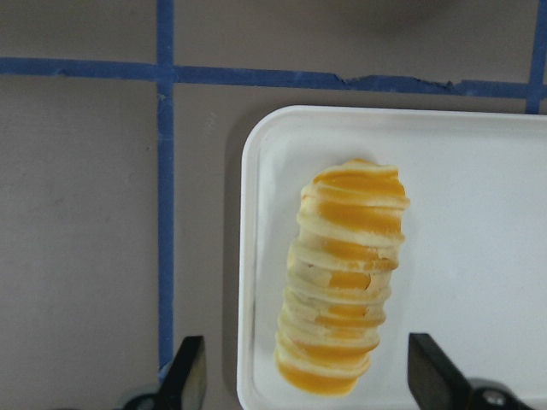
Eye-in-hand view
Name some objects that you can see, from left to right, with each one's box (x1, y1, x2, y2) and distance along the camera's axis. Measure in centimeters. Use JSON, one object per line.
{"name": "white plastic tray", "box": [238, 106, 547, 410], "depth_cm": 27.9}
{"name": "yellow bread roll", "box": [274, 159, 409, 396], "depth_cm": 22.5}

